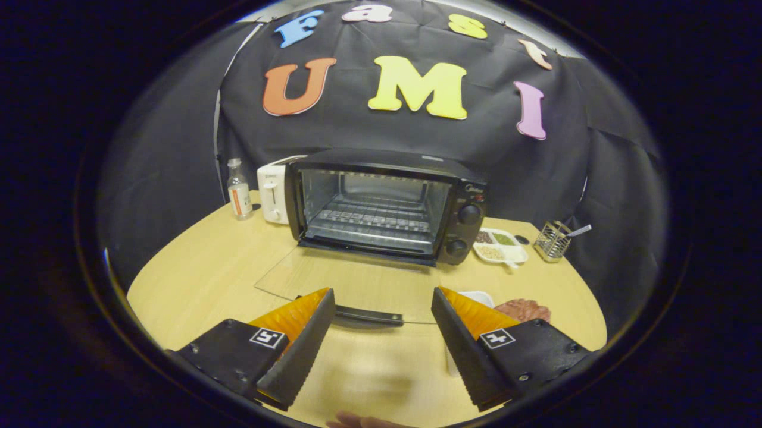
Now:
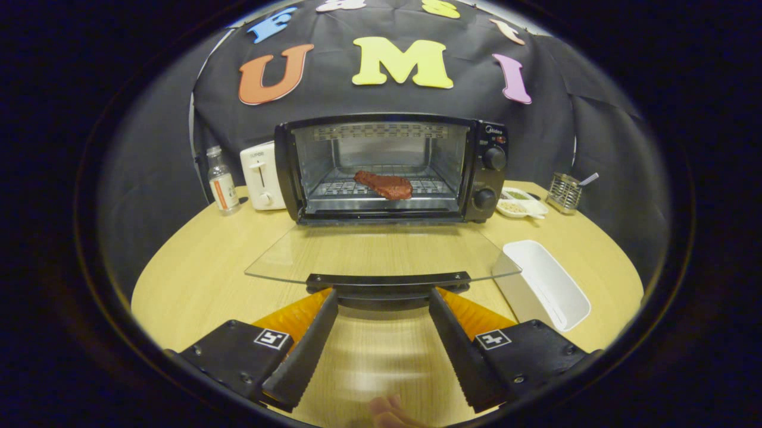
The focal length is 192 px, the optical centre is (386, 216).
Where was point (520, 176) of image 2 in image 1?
[518, 215]
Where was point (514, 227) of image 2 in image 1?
[484, 273]
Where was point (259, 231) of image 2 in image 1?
[265, 243]
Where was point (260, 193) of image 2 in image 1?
[271, 209]
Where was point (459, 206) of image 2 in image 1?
[433, 250]
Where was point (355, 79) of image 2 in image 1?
[371, 103]
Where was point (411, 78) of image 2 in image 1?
[425, 107]
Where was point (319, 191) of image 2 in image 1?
[321, 215]
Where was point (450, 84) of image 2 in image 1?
[463, 115]
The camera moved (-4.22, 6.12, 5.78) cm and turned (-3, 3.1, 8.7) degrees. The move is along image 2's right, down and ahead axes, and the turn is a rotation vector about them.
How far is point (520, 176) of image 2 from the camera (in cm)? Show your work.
In image 1: (518, 215)
Lens distortion: too large to triangulate
Estimated depth ≈ 68.4 cm
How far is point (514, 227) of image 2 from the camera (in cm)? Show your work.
In image 1: (484, 273)
Lens distortion: too large to triangulate
Estimated depth ≈ 32.1 cm
